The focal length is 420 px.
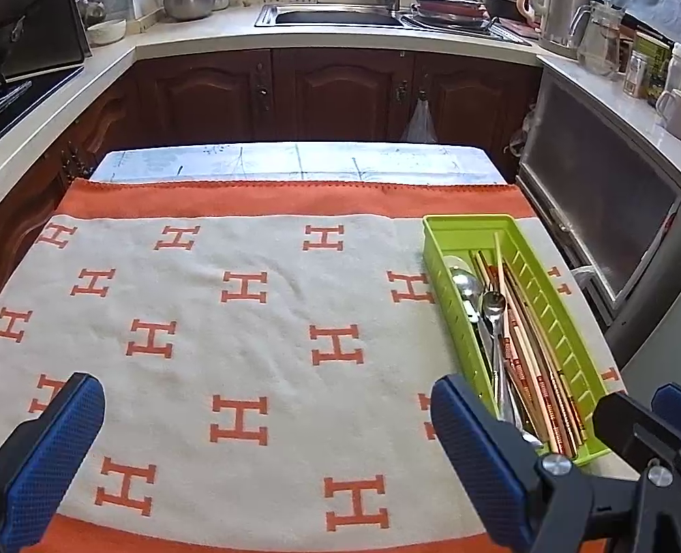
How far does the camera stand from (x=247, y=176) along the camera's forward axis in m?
0.565

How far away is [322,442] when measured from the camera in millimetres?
301

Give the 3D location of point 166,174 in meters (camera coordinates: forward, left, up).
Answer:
(0.560, 0.250, 0.149)

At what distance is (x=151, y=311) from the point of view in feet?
1.229

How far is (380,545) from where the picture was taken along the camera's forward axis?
246 millimetres

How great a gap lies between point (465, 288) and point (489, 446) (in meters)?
0.335

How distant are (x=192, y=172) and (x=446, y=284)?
39.4 cm

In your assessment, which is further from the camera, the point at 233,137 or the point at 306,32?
the point at 233,137

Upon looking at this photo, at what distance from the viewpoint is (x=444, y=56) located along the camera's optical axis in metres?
0.922

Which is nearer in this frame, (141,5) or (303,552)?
(303,552)

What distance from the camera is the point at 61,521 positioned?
0.716 ft

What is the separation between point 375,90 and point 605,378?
2.810 feet

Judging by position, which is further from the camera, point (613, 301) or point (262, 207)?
point (613, 301)

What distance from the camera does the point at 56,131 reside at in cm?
52.3

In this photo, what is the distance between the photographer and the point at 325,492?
27.2 cm

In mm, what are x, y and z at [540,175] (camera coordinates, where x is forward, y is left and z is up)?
(1004, -538, 254)

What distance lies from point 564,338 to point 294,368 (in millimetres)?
251

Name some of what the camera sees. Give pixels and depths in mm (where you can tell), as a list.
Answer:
- stove [7, 91]: 576 mm
- sink [335, 16]
- cabinet [614, 206]: 729 mm
